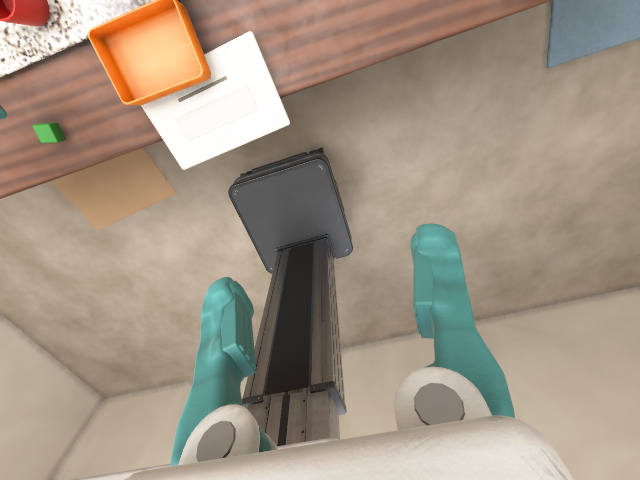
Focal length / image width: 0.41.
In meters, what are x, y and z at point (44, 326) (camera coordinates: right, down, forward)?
(-1.754, 0.551, 1.773)

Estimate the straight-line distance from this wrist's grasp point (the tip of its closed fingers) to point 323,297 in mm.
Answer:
751

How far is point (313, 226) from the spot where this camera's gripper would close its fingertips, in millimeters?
1021

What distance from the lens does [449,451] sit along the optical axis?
0.124ft

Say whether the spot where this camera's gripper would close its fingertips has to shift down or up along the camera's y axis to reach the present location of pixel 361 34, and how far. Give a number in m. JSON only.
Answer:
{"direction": "up", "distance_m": 0.324}

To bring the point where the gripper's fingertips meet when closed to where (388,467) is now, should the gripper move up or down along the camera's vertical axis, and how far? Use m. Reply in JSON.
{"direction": "down", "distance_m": 0.018}

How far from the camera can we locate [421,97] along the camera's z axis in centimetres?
112.4

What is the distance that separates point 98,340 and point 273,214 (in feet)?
5.439

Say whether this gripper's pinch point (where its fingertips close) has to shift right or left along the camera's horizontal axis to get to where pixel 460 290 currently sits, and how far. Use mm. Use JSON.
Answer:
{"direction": "right", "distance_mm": 39}

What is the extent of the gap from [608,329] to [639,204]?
2.161ft

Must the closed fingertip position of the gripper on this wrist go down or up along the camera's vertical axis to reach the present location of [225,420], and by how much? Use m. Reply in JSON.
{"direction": "down", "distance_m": 0.030}

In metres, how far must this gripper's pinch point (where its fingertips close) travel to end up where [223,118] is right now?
0.441

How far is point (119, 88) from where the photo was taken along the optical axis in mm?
423

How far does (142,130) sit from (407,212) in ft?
3.818

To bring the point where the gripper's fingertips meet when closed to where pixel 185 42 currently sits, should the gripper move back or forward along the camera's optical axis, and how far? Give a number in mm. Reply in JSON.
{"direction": "forward", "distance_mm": 295}

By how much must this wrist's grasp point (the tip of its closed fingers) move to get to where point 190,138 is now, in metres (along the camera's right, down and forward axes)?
(-0.228, -0.190, 0.362)

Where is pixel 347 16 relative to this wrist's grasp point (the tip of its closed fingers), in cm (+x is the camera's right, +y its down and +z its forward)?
(3.8, -34.3, 28.8)

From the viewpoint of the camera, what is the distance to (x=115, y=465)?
5.511ft

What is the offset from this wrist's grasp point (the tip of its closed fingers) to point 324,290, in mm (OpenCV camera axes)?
(11, 145, 751)

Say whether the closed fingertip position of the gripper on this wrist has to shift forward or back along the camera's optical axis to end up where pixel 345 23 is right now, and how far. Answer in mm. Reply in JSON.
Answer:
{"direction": "forward", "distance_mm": 292}
